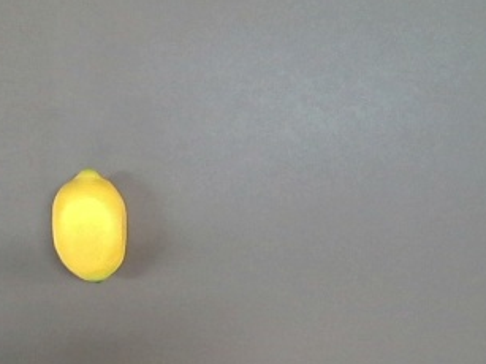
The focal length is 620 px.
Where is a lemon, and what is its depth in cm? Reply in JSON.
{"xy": [91, 216], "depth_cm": 47.9}
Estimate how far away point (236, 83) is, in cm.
51.2
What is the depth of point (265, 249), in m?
0.54
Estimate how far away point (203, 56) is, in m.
0.51
